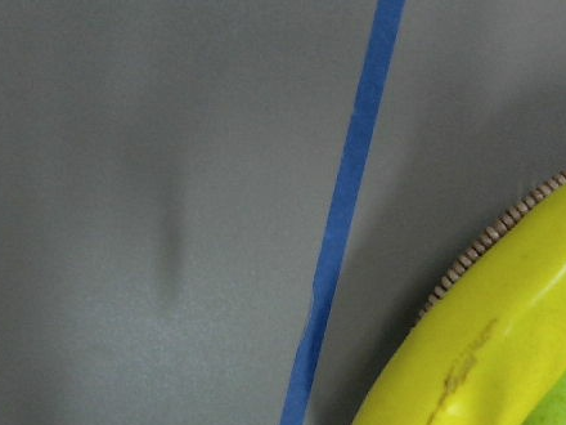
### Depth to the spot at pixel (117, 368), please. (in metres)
0.233 metres

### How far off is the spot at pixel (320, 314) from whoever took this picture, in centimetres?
24.2 centimetres

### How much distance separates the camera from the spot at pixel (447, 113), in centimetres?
23.4 centimetres

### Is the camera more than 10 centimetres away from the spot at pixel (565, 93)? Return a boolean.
True

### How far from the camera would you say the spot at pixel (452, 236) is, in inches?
9.6 inches

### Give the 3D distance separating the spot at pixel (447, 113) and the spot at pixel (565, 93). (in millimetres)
51 millimetres

